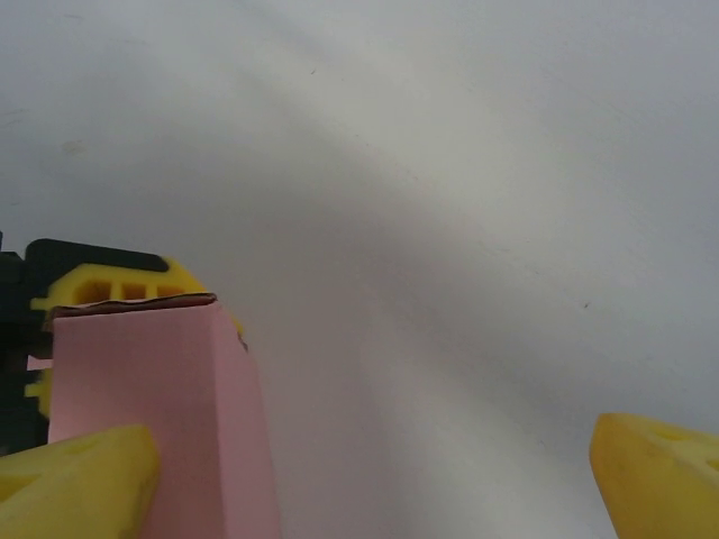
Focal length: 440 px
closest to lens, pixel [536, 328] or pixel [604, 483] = pixel [604, 483]
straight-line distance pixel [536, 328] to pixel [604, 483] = 11.2cm
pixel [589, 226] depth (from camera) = 20.8cm
